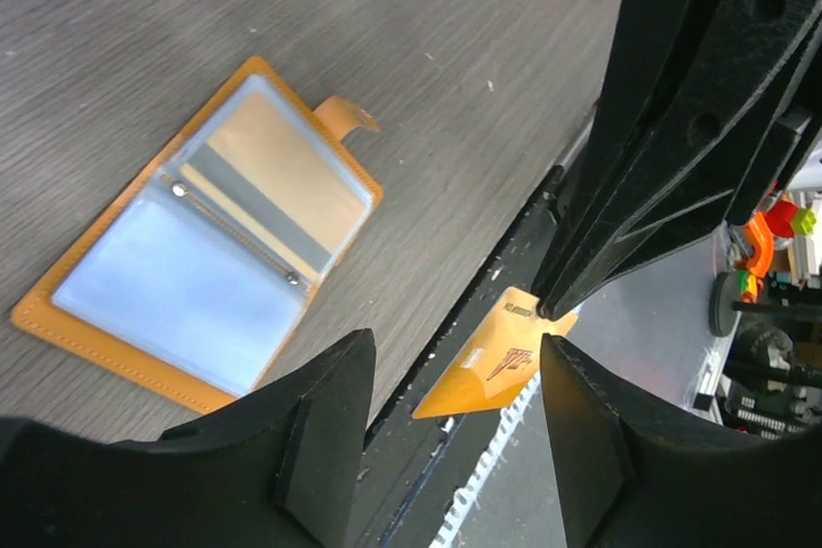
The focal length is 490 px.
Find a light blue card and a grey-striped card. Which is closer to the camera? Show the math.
Light blue card: at (168, 301), depth ≈ 22.0 cm
Grey-striped card: at (265, 188), depth ≈ 24.8 cm
Compare the depths: 22.0 < 24.8
Closer to the camera: light blue card
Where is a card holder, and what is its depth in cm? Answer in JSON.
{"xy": [198, 263], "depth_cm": 22.9}
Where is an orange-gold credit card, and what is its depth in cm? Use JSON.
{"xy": [493, 360], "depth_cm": 17.0}
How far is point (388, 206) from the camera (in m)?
0.32
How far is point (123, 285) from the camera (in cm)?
20.7
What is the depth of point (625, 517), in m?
0.07
